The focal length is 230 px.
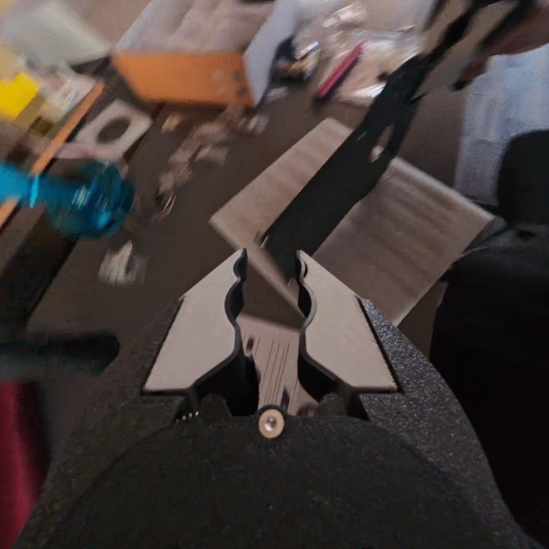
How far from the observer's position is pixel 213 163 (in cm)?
42.7

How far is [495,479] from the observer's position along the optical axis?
288 mm

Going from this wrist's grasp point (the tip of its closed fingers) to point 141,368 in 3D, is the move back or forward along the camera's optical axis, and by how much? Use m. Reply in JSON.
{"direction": "back", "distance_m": 0.086}

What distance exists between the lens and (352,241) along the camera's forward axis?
1.095ft

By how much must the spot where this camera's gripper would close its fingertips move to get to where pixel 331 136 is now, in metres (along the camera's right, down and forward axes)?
(0.101, -0.228, 0.252)

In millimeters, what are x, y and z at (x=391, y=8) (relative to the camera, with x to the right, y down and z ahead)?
(255, -581, 504)

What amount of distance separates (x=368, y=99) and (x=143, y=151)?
44.6 cm

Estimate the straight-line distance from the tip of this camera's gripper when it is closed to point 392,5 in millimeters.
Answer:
725

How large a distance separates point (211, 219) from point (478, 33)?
38.2 centimetres

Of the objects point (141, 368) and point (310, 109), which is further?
point (310, 109)

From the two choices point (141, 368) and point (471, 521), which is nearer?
point (471, 521)

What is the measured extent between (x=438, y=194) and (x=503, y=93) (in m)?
2.325

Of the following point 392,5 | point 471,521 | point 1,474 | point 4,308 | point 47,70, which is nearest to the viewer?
point 471,521

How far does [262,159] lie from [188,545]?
452mm

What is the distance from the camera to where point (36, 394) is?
0.328 m

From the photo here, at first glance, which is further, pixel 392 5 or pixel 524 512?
pixel 392 5

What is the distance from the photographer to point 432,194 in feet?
1.118

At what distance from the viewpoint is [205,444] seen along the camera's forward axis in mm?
48

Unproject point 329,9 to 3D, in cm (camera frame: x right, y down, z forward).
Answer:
(12.3, -59.3, 51.5)

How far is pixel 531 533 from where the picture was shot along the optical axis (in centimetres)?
26.3

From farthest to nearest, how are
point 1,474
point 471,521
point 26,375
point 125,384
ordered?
point 1,474 > point 26,375 > point 125,384 > point 471,521

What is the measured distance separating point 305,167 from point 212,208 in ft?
0.565

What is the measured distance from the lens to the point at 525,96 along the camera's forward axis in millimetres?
1662

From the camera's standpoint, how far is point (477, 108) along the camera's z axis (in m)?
1.683

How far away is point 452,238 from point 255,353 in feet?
1.021

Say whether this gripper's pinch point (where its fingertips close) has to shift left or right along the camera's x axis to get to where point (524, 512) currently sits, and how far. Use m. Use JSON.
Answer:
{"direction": "right", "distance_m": 0.286}

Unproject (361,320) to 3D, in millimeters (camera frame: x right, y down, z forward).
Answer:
(32, 17, 84)
